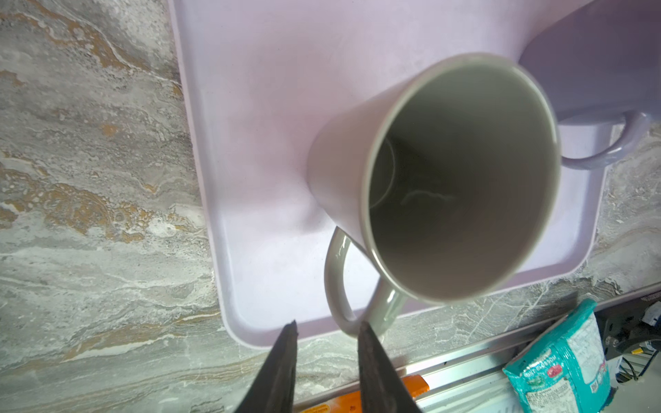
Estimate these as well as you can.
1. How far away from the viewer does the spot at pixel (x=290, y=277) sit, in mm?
190mm
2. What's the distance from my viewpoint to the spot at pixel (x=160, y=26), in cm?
14cm
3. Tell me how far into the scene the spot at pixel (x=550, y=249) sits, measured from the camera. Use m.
0.26m
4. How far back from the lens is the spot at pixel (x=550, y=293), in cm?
28cm
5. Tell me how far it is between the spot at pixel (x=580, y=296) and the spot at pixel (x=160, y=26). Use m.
0.49m
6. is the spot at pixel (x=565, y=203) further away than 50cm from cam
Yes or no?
no
